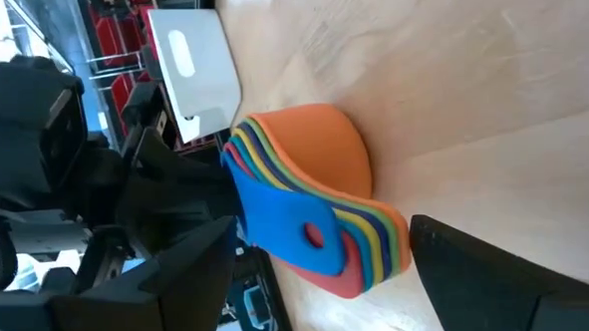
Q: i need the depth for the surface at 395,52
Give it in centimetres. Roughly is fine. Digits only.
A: 14
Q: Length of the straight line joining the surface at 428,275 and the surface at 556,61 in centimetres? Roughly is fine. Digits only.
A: 7
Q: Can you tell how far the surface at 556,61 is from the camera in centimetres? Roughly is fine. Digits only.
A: 9
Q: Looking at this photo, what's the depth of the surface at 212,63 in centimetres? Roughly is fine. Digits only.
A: 39
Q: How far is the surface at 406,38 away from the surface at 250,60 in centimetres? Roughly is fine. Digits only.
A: 23
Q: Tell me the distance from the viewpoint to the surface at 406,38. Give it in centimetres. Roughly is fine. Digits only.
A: 13
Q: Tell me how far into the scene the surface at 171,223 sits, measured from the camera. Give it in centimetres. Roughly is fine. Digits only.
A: 19
